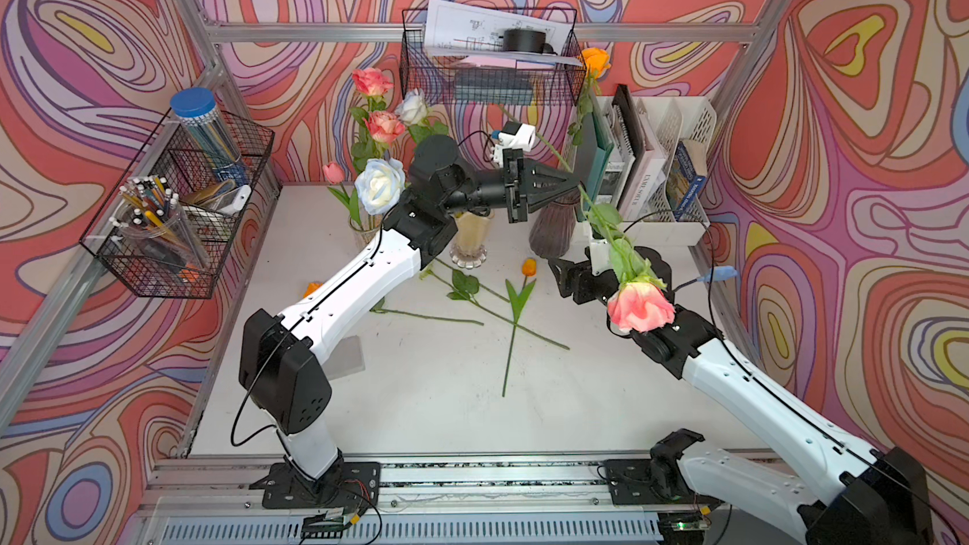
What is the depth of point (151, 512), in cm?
72.8
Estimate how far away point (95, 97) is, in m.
0.648
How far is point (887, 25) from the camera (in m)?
0.658
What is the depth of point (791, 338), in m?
0.845
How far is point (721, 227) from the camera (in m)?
1.069
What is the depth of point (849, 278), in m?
0.719
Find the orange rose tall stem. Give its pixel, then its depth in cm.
(596, 63), 87.6 cm
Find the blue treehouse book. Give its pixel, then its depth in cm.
(684, 185), 102.7 cm
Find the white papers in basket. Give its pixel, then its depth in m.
(452, 29), 0.877 m
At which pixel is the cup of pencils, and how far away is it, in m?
(151, 216), 0.584 m
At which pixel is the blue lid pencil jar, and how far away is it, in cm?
(196, 107), 71.5 cm
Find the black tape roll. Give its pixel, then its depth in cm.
(531, 41), 83.7 cm
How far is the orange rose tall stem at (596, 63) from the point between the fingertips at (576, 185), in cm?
42.2
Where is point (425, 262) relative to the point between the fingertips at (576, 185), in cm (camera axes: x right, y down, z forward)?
-20.9, 10.7, -1.3
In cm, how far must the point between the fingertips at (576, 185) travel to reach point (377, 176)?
28.6
